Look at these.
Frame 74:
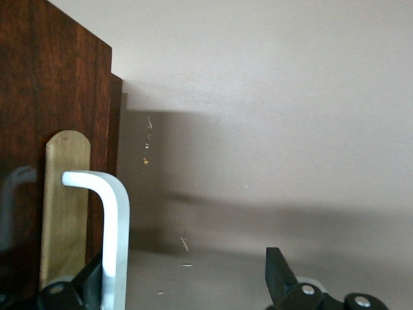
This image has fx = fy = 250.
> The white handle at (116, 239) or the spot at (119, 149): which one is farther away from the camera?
The spot at (119, 149)
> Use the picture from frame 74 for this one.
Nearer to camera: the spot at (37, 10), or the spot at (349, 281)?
The spot at (37, 10)
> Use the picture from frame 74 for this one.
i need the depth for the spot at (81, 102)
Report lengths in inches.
6.2in
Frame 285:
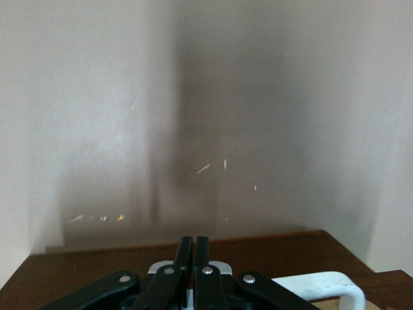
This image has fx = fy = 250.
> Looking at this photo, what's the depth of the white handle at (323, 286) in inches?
6.7in
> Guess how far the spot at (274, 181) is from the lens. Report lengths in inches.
11.6in
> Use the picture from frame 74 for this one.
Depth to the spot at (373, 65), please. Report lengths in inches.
9.5in
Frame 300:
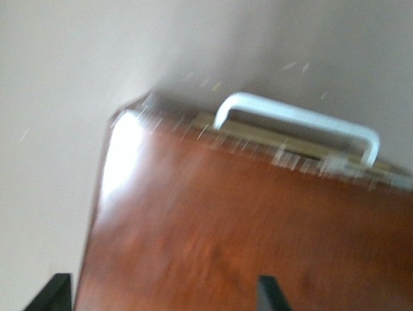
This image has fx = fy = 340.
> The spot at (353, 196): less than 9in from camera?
No
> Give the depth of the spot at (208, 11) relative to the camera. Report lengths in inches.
18.1in
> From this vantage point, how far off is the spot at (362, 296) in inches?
12.9in
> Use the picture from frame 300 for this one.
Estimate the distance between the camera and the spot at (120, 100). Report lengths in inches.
19.0in
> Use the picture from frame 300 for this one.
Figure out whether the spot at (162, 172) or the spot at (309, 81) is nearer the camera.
The spot at (162, 172)
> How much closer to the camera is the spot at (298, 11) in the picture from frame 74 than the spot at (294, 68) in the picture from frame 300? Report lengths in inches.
9.0in
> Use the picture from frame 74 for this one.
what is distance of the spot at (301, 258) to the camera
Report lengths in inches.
10.1in
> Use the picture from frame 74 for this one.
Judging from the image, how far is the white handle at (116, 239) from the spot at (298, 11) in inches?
10.6in
